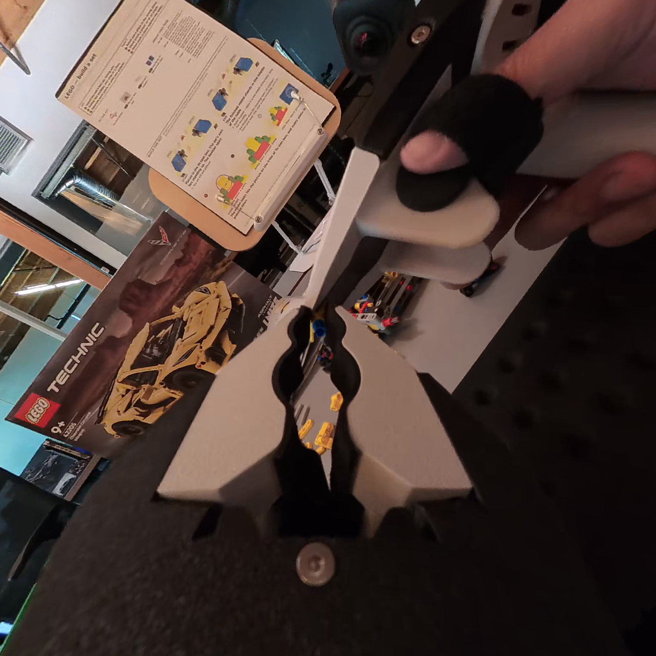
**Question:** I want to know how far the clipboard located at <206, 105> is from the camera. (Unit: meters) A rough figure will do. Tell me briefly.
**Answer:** About 0.59 meters.

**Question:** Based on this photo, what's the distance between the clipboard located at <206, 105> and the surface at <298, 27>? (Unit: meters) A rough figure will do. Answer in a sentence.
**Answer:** The distance is about 4.58 meters.

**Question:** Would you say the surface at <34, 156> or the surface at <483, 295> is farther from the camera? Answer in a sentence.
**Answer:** The more distant is the surface at <34, 156>.

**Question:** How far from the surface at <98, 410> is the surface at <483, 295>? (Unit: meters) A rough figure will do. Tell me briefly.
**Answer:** Somewhere around 0.55 meters.

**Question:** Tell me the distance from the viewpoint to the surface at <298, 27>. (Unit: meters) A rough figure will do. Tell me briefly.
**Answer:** 3.93 meters.

